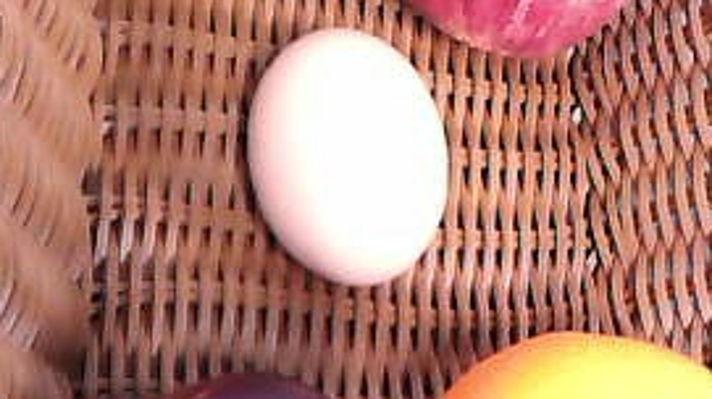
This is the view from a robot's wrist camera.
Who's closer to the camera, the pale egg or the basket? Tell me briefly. That would be the pale egg.
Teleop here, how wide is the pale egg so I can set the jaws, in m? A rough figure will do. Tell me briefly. About 0.04 m.
